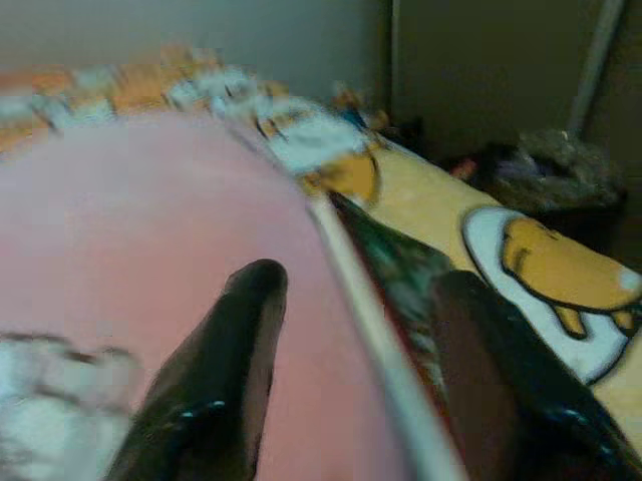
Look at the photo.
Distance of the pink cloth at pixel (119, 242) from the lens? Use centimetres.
18.2 centimeters
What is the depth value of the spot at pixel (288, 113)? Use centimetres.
58.7 centimeters
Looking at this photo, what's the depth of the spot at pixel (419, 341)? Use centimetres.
17.6 centimeters
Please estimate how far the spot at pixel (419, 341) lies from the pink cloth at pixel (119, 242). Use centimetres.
13.9 centimeters
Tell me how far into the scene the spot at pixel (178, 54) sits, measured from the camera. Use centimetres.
89.4 centimeters
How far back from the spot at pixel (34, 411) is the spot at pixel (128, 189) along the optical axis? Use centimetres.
8.6 centimeters
